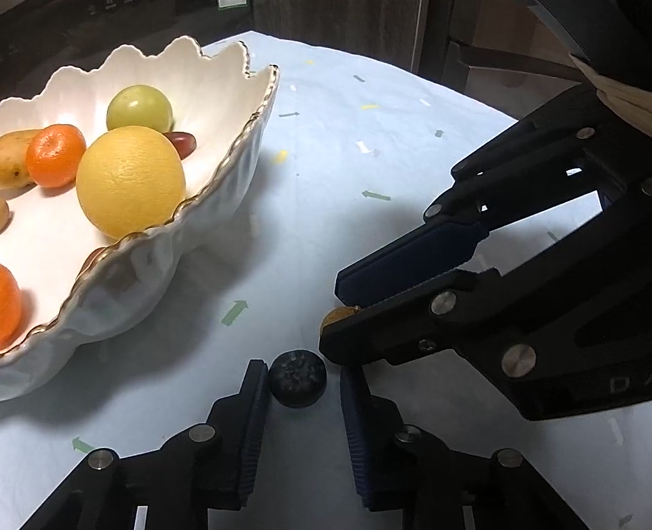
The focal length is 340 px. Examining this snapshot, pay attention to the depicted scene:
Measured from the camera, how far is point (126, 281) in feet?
0.264

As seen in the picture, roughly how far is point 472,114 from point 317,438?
0.272m

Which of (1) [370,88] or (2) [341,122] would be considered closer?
(2) [341,122]

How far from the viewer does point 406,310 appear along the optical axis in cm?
9.0

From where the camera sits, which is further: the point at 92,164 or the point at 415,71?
the point at 415,71

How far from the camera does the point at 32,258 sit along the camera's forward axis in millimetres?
145

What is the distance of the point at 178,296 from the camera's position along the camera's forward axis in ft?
0.469

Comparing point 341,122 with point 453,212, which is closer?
point 453,212

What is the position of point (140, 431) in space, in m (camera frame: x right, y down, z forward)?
(-0.070, 0.063, 0.105)

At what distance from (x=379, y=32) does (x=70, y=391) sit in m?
0.650

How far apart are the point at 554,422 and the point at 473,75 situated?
1.955ft

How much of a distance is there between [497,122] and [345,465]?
28.1cm

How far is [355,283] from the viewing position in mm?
126

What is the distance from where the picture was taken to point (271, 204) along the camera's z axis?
18.2 centimetres

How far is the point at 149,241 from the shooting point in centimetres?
8.0

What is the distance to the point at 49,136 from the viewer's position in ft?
0.520

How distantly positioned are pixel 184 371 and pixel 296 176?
0.415 ft

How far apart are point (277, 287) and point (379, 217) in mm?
67

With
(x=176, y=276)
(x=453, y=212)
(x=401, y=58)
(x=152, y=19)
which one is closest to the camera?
(x=453, y=212)

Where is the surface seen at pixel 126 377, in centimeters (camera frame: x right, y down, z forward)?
(-8.2, 4.6, 11.7)

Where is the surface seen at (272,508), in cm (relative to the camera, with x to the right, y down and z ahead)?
(-1.7, 8.1, 9.2)

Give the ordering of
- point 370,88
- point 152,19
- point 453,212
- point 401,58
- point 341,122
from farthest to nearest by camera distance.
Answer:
point 401,58 → point 152,19 → point 370,88 → point 341,122 → point 453,212

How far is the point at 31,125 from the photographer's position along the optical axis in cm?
18.7
